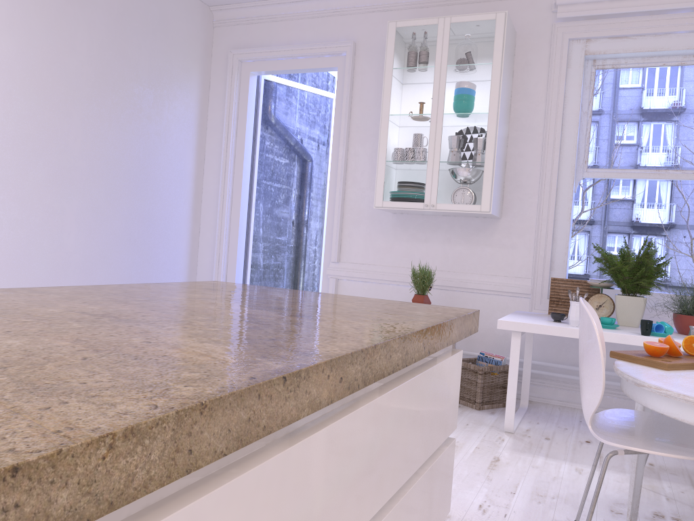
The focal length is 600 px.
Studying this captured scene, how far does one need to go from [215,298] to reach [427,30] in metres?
3.51

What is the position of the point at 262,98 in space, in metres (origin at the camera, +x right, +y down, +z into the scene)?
(-0.75, -1.44, 5.35)

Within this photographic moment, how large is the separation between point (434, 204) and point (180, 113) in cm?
232

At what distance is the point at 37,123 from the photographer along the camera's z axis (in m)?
3.75

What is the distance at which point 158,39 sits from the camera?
4.66 m

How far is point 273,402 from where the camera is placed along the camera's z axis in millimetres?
475

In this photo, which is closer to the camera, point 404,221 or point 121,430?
point 121,430

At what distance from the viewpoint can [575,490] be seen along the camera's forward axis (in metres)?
2.54

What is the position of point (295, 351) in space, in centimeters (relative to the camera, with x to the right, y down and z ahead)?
(-5, 9, 60)

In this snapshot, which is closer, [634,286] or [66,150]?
[634,286]

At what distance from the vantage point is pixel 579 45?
13.4 feet

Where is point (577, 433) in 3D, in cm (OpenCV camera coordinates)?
(130, 97, 338)

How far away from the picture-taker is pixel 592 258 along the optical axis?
711cm

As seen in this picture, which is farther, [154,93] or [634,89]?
[154,93]

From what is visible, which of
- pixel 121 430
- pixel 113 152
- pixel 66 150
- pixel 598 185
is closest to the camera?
pixel 121 430

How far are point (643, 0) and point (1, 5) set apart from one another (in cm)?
391

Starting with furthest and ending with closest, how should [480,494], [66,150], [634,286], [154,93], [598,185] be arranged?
1. [598,185]
2. [154,93]
3. [66,150]
4. [634,286]
5. [480,494]

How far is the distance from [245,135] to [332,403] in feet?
15.8

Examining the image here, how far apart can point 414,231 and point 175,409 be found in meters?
4.20

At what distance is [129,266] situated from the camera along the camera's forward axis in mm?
4557

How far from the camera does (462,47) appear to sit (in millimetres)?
3978

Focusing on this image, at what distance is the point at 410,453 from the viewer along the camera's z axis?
0.84m

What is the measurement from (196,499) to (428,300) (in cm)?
365
